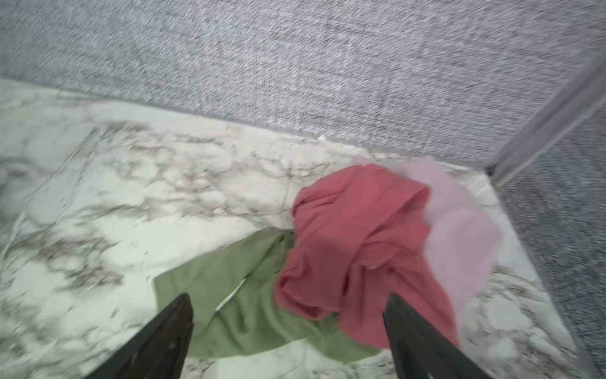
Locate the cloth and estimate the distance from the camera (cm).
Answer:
(231, 265), 25.5 cm

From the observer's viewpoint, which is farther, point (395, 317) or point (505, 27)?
point (505, 27)

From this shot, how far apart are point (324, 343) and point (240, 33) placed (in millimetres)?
451

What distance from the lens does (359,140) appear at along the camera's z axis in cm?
48.6

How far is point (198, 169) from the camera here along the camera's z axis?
36.6 cm

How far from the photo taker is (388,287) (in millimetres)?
212

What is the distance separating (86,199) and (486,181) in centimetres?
68.9

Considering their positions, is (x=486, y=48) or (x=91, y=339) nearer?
(x=91, y=339)

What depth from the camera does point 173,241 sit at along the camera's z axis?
29.1cm

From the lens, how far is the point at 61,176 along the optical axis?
1.053 feet

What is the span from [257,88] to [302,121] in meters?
0.115

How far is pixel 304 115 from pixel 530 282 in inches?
17.32

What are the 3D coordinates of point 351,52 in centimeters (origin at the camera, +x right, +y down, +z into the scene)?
(8.3, -22.2, 37.4)

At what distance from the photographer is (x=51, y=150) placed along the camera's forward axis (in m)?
0.348

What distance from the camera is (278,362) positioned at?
0.240 m

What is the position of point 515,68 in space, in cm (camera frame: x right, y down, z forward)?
(34.3, -18.4, 36.6)

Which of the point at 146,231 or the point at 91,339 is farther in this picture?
the point at 146,231

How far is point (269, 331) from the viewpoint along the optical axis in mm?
237
